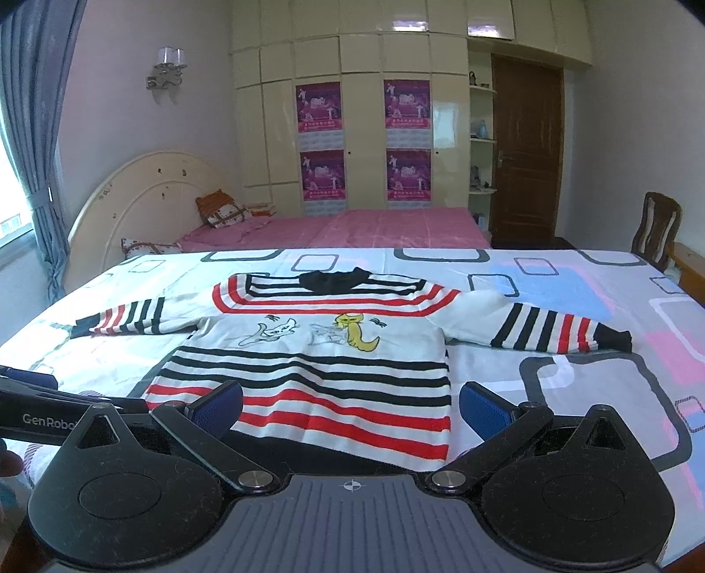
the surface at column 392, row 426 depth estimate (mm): 354
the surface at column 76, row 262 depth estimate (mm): 1085
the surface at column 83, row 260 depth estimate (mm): 1128
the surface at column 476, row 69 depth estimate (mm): 2443
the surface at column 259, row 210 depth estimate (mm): 2741
